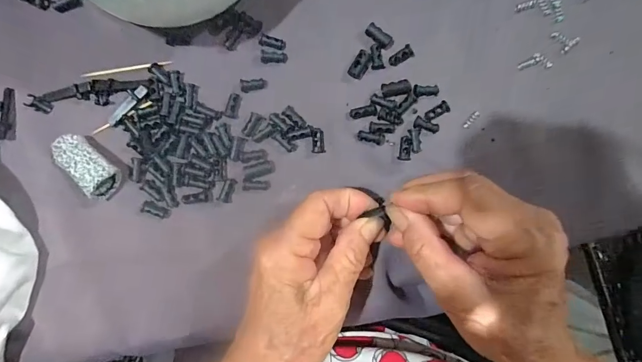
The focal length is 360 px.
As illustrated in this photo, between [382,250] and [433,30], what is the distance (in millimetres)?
156

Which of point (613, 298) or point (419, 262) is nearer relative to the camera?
point (419, 262)

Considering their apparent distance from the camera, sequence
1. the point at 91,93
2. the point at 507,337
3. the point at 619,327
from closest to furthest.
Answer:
the point at 507,337 < the point at 91,93 < the point at 619,327

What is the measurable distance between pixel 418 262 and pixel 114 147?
8.39 inches

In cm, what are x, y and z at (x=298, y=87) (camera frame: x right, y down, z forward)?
(-1.5, -6.5, 25.0)

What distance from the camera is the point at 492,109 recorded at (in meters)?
0.248

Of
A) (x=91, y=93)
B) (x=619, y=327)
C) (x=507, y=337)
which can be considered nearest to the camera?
(x=507, y=337)

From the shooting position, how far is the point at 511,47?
9.77 inches

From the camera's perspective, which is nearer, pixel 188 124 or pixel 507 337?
pixel 507 337

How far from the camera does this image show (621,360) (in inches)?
16.36

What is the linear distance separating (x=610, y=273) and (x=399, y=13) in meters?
0.401

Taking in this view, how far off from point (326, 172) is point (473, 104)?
0.112 m

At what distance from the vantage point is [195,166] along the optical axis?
0.243 m

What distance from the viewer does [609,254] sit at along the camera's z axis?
42.0cm

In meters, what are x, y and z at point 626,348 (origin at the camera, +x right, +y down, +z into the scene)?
(0.354, 0.194, 0.415)

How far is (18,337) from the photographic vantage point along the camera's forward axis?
0.245 m

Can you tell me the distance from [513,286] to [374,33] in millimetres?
176

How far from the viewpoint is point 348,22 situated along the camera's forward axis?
24.9 centimetres

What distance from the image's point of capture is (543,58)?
0.246 m

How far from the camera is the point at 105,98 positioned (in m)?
0.246

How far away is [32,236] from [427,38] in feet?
0.996

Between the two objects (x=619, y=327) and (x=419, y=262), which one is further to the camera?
(x=619, y=327)

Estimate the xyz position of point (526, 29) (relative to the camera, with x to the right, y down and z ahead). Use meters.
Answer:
(0.142, -0.105, 0.248)
